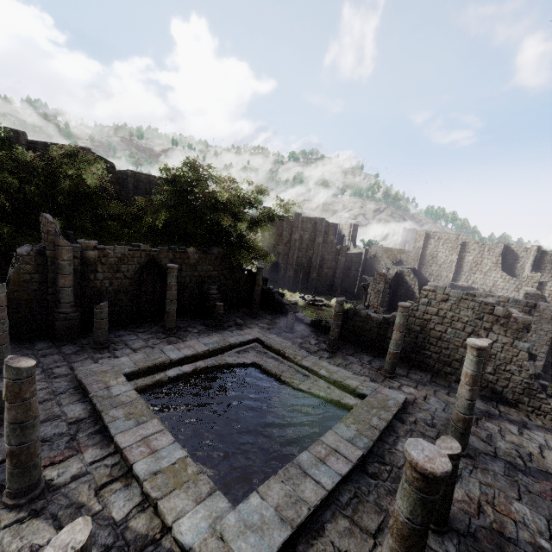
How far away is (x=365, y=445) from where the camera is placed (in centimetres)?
891

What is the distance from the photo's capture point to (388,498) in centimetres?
754

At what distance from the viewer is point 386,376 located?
47.1 ft

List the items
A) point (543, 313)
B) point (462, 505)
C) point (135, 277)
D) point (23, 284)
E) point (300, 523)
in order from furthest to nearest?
point (543, 313)
point (135, 277)
point (23, 284)
point (462, 505)
point (300, 523)

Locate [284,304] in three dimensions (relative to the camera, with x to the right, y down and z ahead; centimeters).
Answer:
(67, 230, 2261)

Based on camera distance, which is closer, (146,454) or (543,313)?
(146,454)

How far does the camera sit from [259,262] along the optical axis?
140 ft

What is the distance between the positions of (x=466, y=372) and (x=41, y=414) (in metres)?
13.9

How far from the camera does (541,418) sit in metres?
12.6

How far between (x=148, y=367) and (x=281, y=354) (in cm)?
665

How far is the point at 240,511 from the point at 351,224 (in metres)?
51.0

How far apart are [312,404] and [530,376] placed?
407 inches

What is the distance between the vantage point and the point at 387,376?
47.0 feet

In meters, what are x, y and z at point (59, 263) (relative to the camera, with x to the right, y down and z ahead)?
(-10.23, -0.59, 13.06)

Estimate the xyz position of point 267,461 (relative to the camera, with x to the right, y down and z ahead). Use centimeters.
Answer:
(-25, 573, 852)

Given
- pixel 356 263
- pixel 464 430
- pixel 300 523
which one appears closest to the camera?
pixel 300 523

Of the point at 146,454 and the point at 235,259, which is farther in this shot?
the point at 235,259

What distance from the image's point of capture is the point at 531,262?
4259 centimetres

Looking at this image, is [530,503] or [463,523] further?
[530,503]

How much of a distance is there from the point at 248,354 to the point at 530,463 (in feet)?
39.8

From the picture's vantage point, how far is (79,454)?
24.6ft

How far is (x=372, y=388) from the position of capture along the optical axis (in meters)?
12.5

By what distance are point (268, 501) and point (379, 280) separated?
30.0 m
